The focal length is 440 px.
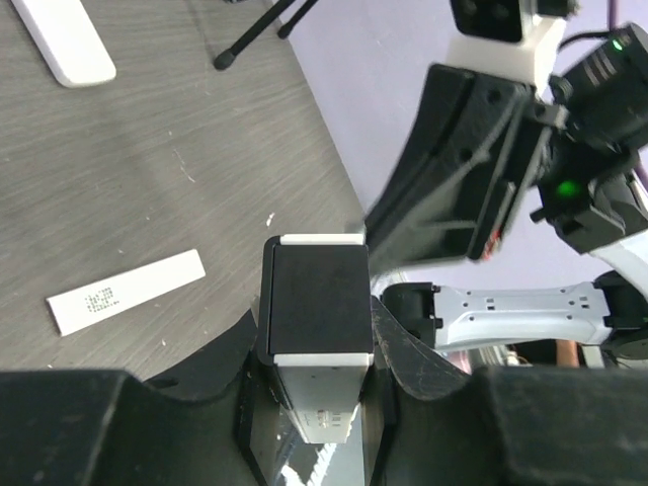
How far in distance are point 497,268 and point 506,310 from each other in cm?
32.7

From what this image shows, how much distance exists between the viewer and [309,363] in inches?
3.35

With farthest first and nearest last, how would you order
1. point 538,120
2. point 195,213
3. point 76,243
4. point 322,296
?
point 195,213, point 76,243, point 538,120, point 322,296

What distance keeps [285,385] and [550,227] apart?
78.0 cm

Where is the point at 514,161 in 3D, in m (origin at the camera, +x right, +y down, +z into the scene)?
(0.106, -0.045, 0.241)

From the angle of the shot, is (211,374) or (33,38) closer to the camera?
(211,374)

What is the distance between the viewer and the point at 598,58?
0.259 m

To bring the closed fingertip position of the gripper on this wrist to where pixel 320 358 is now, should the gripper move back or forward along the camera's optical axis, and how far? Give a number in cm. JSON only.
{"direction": "back", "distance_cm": 6.4}

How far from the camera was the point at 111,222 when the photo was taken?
0.366 meters

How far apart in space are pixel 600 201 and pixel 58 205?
0.405 metres

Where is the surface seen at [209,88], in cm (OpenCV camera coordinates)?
(-13.7, -18.4, 52.2)

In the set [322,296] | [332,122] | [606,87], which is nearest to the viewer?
[322,296]

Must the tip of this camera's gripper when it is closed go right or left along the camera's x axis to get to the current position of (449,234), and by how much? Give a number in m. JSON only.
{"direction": "right", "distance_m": 0.074}

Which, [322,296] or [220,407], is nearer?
[220,407]

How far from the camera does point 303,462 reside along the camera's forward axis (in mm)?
491

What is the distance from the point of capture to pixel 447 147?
22.8 centimetres

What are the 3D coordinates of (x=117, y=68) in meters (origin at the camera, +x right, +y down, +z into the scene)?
(-0.195, -0.165, 0.411)

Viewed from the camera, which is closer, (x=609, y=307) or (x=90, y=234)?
(x=90, y=234)

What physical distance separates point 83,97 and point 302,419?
0.362 m

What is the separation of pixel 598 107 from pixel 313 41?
1.895 feet

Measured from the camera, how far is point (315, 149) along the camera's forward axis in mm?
725

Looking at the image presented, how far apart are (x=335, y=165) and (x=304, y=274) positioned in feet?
2.291

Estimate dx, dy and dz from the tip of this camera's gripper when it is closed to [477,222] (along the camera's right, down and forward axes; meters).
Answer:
(0.089, -0.030, 0.097)

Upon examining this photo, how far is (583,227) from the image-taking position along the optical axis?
32.6cm

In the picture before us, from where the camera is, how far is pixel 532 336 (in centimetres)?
51.9

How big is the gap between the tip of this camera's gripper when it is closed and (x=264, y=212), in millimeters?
417

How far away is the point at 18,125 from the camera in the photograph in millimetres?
319
